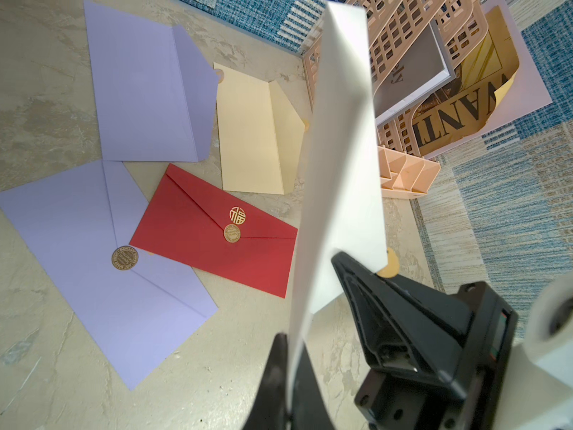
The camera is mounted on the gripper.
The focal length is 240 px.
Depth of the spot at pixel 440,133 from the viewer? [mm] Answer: 535 mm.
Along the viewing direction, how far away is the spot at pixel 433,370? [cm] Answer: 12.3 cm.
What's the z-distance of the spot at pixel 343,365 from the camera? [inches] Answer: 15.5 in.
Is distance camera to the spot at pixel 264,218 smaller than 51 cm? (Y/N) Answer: Y.
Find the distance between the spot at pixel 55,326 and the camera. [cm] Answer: 22.9 cm.
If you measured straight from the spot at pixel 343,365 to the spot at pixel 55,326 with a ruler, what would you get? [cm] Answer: 37.2 cm.
